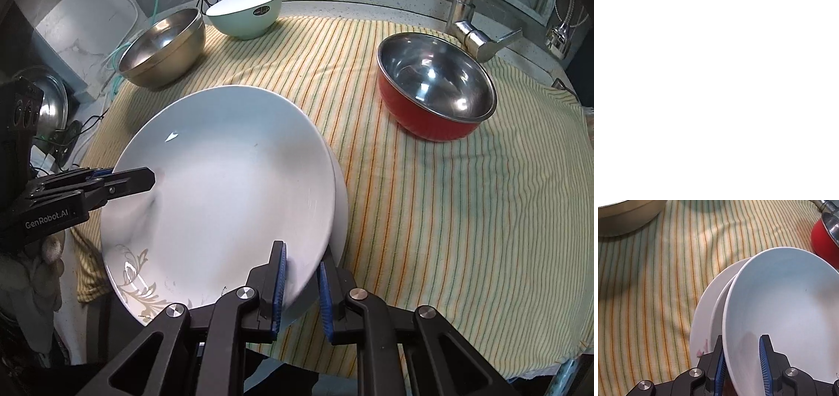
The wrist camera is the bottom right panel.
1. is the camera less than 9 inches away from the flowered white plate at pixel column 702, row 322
yes
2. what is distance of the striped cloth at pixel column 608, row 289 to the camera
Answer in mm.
roughly 145 millimeters
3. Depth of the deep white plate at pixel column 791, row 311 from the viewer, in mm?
roughly 157 millimeters
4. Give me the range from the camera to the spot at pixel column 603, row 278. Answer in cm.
roughly 14.7 centimeters
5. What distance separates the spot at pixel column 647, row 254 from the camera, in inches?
roughly 6.6 inches
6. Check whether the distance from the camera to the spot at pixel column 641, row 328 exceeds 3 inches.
yes
